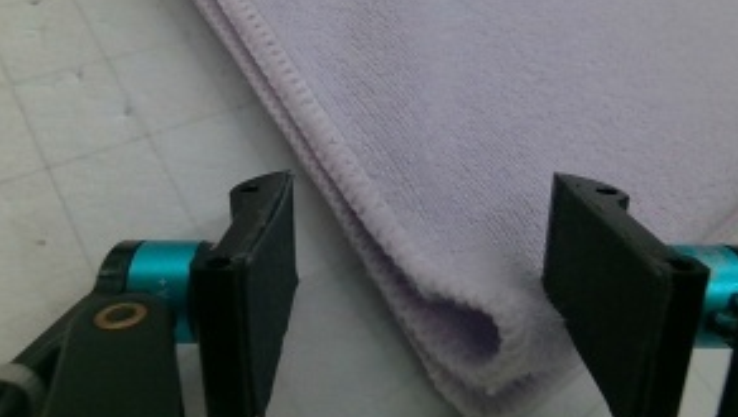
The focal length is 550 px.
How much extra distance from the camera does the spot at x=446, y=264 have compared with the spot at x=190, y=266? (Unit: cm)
2.6cm
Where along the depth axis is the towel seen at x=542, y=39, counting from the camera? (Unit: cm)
16.4cm
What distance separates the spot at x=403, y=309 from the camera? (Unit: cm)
9.1cm
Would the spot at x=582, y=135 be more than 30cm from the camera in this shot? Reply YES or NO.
NO
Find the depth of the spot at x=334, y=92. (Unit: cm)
11.7cm
